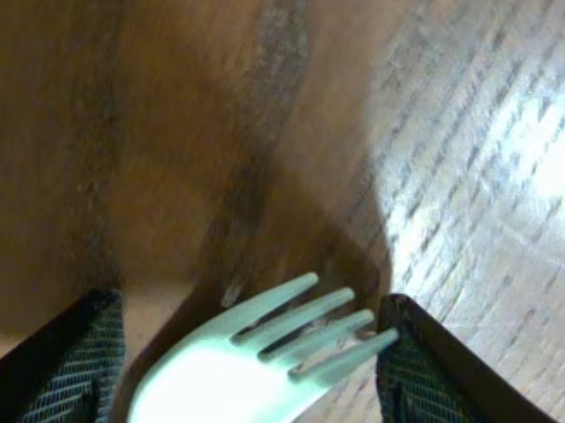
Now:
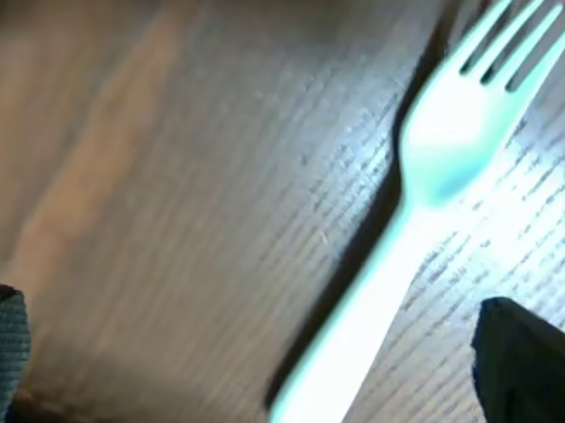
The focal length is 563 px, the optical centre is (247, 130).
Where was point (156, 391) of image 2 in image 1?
out of view
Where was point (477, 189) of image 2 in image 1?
out of view
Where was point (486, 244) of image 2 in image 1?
out of view
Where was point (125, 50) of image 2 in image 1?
out of view
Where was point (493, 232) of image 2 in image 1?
out of view
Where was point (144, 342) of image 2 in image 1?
out of view
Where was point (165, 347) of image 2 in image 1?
out of view
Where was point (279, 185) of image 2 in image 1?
out of view
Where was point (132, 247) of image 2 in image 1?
out of view
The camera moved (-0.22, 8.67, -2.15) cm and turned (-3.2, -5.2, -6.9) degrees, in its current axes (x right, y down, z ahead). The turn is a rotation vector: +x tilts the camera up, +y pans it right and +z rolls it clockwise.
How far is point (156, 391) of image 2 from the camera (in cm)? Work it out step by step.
Same point in image 1: out of view, so can't triangulate
Estimated depth ~ 19.3 cm
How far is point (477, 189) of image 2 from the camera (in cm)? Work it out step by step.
Same point in image 1: out of view, so can't triangulate
Estimated depth ~ 15.1 cm
